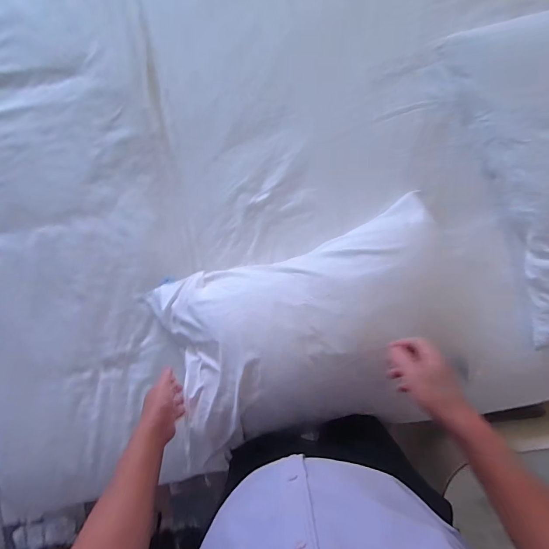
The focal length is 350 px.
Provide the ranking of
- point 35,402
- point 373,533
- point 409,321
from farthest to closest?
1. point 35,402
2. point 409,321
3. point 373,533

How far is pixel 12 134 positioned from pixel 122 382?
0.74m

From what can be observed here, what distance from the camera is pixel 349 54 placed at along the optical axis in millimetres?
919

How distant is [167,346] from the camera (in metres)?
0.84

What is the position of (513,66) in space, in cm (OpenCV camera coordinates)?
(52.9, -46.0, 76.5)

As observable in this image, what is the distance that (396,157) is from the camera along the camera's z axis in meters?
0.90

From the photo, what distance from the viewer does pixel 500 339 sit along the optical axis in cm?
83.5

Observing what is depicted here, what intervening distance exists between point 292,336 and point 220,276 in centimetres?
25.5

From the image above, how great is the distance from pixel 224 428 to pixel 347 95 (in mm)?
846

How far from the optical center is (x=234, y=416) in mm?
657

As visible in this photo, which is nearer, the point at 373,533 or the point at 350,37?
the point at 373,533

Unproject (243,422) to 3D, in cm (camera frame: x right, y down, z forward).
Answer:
(-5.9, 28.4, 66.7)

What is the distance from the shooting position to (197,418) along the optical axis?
701 mm

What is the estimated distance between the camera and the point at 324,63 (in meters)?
0.92

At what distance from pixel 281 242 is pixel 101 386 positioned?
22.50 inches

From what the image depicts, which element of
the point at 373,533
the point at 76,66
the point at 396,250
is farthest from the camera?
the point at 76,66

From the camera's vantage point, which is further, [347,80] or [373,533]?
[347,80]

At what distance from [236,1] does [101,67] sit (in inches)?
16.25

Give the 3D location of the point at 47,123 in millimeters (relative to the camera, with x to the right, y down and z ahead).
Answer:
(-614, -407, 936)

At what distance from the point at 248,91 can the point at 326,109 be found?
21.6 centimetres

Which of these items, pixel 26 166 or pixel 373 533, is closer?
pixel 373 533

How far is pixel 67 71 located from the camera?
95.4cm

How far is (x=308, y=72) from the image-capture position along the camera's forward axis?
91.6 cm
